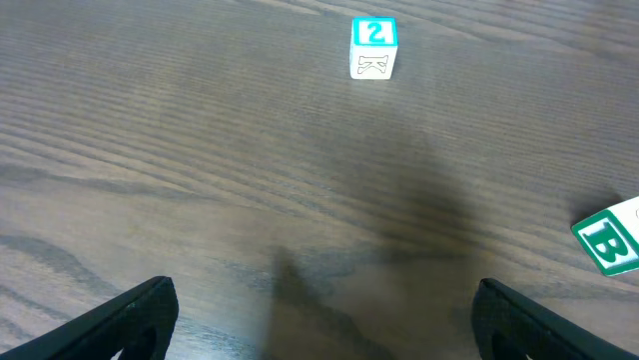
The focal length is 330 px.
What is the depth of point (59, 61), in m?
0.248
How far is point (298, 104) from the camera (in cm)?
22.7
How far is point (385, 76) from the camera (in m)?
0.233
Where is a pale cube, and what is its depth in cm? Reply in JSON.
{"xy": [373, 30], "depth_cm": 21.8}
